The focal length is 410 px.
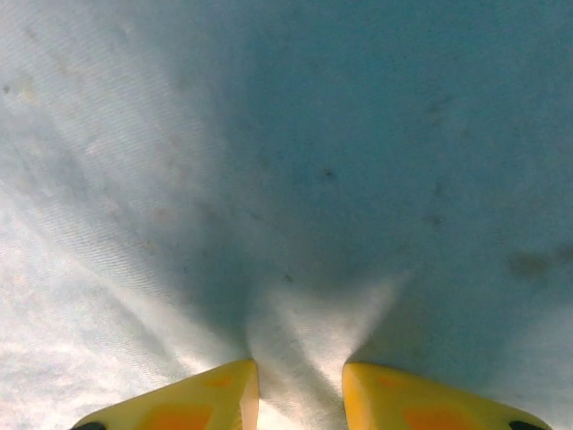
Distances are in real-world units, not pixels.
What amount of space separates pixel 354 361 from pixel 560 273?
0.142ft

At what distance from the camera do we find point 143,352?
10.3 cm

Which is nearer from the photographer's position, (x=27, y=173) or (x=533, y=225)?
(x=533, y=225)

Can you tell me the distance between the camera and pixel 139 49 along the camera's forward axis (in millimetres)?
65

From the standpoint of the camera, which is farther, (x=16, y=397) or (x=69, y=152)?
(x=16, y=397)

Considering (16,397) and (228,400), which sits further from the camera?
(16,397)

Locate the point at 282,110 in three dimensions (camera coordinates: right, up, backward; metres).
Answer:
(-0.001, 0.016, -0.064)

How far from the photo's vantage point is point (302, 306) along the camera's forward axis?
82 millimetres

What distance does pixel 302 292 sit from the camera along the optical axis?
80 mm

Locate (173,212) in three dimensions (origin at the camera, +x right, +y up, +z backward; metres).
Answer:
(-0.022, 0.000, -0.079)

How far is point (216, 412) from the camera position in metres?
0.066

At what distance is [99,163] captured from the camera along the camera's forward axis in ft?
0.254

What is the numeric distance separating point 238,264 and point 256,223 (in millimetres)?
11

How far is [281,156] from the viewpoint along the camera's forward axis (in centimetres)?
6.7

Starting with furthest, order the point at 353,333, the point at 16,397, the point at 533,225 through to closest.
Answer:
the point at 16,397, the point at 353,333, the point at 533,225

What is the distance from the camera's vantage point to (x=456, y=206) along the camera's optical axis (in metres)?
0.064

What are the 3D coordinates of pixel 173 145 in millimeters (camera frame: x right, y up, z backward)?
(-20, 12, -72)

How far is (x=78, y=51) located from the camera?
68 mm

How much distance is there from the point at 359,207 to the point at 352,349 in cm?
3.4

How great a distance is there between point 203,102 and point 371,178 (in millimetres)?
30

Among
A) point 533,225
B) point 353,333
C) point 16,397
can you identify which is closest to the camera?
point 533,225

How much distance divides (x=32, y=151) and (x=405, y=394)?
0.276 ft

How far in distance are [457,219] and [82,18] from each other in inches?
2.65
